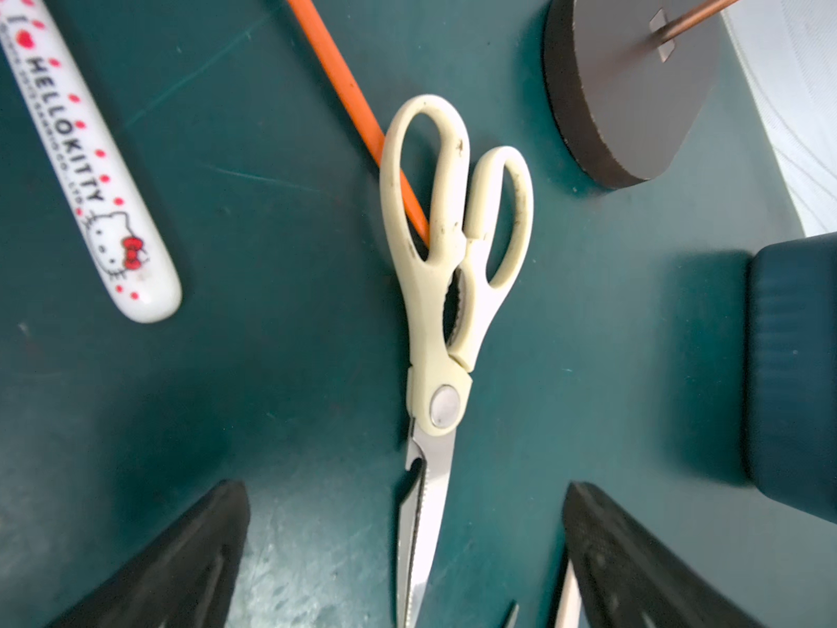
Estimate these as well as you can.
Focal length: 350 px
- tool tip to the cream-handled scissors along axis: 43 millimetres
- end effector lateral offset to the cream-handled scissors: right 12 millimetres
- the orange rod located at (313, 27) position wrt fingertips: left 32 millimetres, up 113 millimetres, forward 83 millimetres
- the printed white handle located at (110, 212) horizontal offset from tool tip: left 72 millimetres
